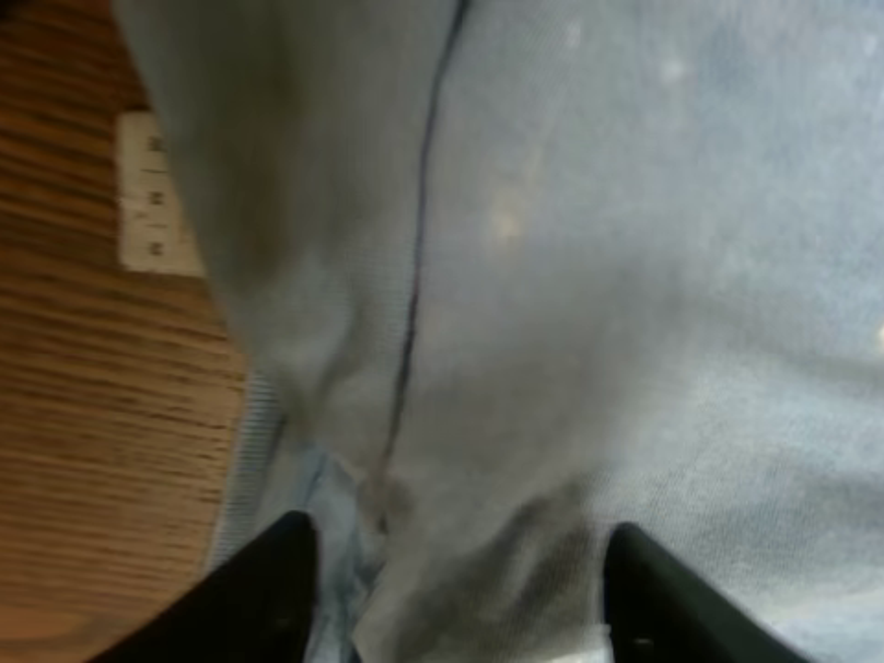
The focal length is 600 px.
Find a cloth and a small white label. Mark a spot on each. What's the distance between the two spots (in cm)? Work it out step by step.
Cloth: at (628, 238), depth ≈ 10.2 cm
Small white label: at (157, 247), depth ≈ 10.3 cm
Difference across the image ≈ 8.1 cm
Depth difference = 10.3 − 10.2 = 0.1 cm
Total distance = √(difference across the image² + depth difference²) = √(8.1² + 0.1²) = 8.1 cm
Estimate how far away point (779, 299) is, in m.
0.11
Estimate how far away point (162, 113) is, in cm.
9.4
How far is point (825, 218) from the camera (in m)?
0.11
